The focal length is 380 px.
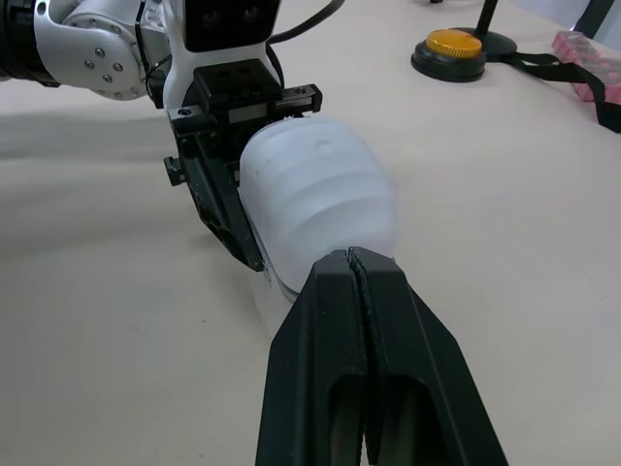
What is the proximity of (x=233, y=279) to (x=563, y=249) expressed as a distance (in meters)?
0.216

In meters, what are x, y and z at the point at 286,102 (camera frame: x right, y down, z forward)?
(-0.013, -0.064, 0.187)

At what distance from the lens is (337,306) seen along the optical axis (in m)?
0.068

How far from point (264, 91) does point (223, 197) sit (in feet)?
0.188

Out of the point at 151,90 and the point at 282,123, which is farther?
the point at 151,90

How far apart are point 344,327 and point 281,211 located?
2.29 inches

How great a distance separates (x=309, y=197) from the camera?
11.4cm

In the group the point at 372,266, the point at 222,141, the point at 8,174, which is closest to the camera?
the point at 372,266

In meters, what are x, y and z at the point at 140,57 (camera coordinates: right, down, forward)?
(-0.103, -0.104, 0.224)

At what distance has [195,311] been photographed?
203 mm

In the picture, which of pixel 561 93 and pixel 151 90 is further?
pixel 561 93

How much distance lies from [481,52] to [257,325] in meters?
0.400

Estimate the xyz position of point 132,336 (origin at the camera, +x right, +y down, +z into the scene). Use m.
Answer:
(-0.092, 0.053, 0.191)

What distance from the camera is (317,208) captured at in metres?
0.111

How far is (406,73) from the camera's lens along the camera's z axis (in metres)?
0.424

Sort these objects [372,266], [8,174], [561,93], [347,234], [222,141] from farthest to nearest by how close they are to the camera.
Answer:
[561,93] → [8,174] → [222,141] → [347,234] → [372,266]

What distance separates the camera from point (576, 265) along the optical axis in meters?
0.240

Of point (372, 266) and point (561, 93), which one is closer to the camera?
point (372, 266)

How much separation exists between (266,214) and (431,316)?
7.0 cm

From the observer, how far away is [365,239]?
11.0 centimetres

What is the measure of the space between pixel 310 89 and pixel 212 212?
85 millimetres

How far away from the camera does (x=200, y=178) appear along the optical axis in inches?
6.58

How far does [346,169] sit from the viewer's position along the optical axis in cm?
11.9
